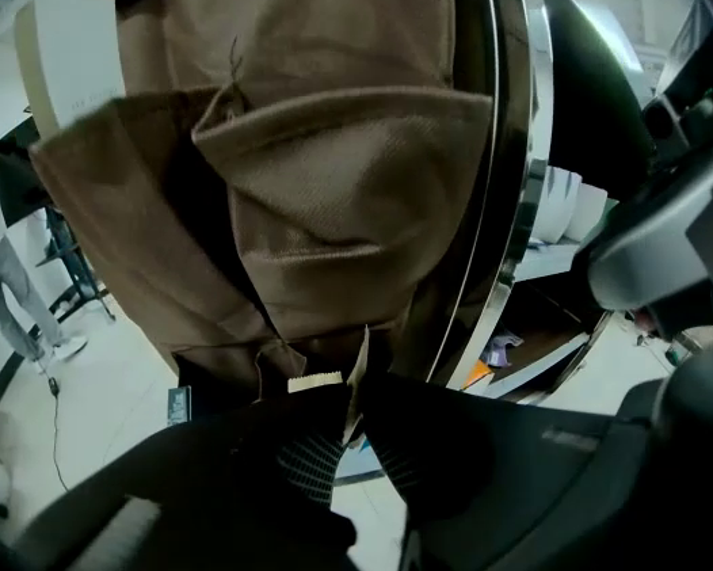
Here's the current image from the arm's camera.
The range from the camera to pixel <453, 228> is 84mm.
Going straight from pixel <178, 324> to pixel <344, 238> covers 120mm.
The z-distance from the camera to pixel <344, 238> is 68mm.
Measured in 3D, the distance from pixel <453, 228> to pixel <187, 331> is 167mm.
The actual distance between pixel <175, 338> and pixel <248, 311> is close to 79mm.
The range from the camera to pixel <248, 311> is 108mm.
